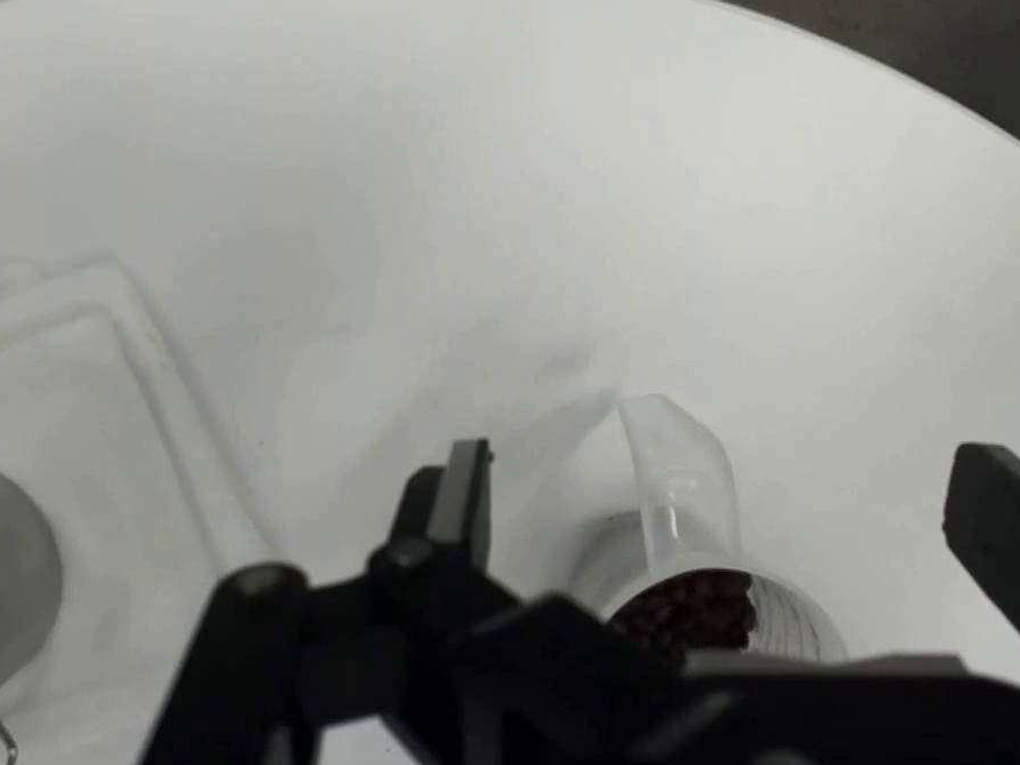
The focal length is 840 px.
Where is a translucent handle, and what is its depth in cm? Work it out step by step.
Pixel: (680, 460)
Edge pixels: (638, 485), (731, 468)
Span in pixels = √((731 - 638)² + (485 - 468)²) = 95 px
True span ≈ 3.6 cm
Depth = focal length × true span / span in pixels = 840 × 3.6 / 95 = 31.8 cm
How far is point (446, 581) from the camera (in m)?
0.11
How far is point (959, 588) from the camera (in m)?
0.33
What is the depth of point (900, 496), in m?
0.32
